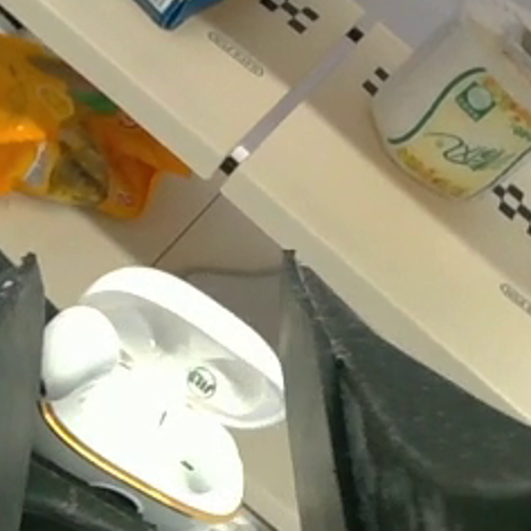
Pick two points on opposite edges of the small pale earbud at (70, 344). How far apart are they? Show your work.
True size ≈ 1.5 cm
Opposite edges: (55, 318), (92, 382)
Size in the image = √((92 - 55)² + (382 - 318)²) = 74 px
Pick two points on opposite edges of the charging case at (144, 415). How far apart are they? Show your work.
True size ≈ 4.5 cm
Opposite edges: (99, 487), (217, 301)
Size in the image = √((217 - 99)² + (487 - 301)²) = 220 px
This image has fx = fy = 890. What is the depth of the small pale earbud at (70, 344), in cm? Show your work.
Distance = focal length × true size / size in the image = 890 × 1.5 / 74 = 18.0 cm
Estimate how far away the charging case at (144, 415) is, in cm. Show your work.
Distance = focal length × true size / size in the image = 890 × 4.5 / 220 = 18.2 cm
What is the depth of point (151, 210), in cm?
72.2
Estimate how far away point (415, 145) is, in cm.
55.1
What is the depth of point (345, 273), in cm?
47.7
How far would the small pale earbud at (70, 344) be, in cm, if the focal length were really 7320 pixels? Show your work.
Distance = focal length × true size / size in the image = 7320 × 1.5 / 74 = 148.4 cm
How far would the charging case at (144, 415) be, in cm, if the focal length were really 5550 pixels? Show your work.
Distance = focal length × true size / size in the image = 5550 × 4.5 / 220 = 113.5 cm
